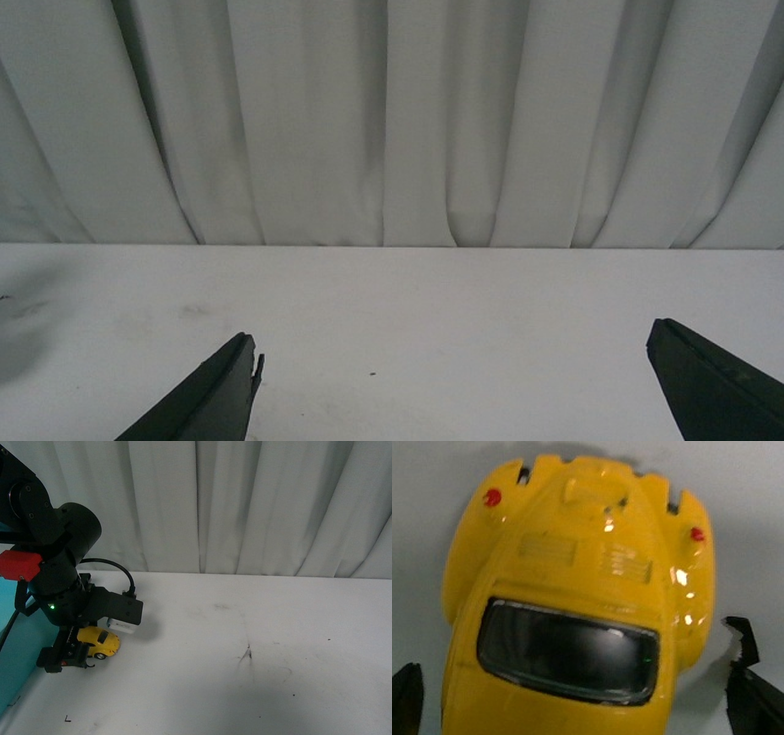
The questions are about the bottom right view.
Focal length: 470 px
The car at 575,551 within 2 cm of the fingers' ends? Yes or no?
No.
